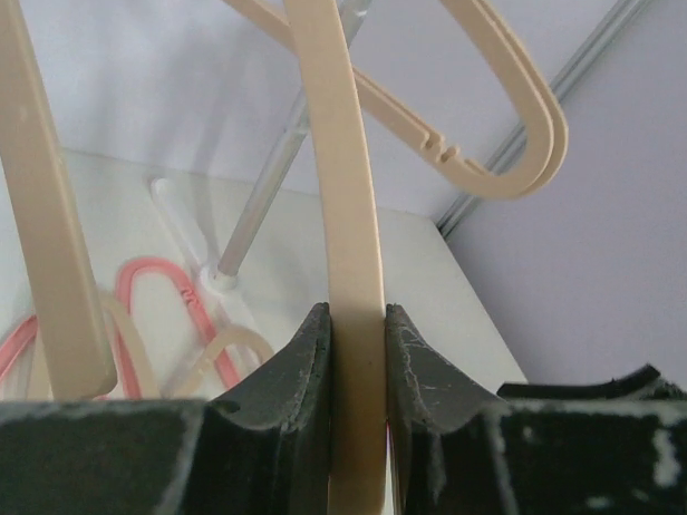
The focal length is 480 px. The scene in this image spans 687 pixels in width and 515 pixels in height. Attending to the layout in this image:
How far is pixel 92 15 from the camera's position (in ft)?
1.799

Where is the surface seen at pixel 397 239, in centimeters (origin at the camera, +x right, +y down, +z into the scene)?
(10.3, -3.4, 90.1)

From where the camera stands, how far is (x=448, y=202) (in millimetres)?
997

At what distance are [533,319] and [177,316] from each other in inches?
23.72

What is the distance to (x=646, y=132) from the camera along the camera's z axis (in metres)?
0.714

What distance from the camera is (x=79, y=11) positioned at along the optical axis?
1.781 ft

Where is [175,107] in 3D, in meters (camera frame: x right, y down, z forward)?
(-0.227, -0.203, 0.660)

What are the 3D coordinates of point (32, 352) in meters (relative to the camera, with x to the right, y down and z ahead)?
(-0.291, 0.090, 0.459)

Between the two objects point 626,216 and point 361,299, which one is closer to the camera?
point 361,299

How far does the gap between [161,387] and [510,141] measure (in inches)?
29.01

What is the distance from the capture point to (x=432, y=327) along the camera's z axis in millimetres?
771

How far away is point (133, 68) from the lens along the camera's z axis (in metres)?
0.605

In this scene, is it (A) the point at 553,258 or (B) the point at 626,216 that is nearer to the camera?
(B) the point at 626,216

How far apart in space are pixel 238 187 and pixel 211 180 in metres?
0.043

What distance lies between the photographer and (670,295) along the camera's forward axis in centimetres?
66.5

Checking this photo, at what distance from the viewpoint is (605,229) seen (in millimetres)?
753

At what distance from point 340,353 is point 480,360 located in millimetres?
698

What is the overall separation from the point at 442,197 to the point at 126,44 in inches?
24.54

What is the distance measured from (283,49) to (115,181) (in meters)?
0.289

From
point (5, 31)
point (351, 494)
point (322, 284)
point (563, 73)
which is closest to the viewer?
point (351, 494)

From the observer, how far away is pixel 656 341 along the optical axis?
673mm

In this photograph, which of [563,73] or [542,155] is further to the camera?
[563,73]

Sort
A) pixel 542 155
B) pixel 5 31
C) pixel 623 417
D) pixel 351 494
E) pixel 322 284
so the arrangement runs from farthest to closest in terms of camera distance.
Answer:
1. pixel 322 284
2. pixel 542 155
3. pixel 5 31
4. pixel 351 494
5. pixel 623 417
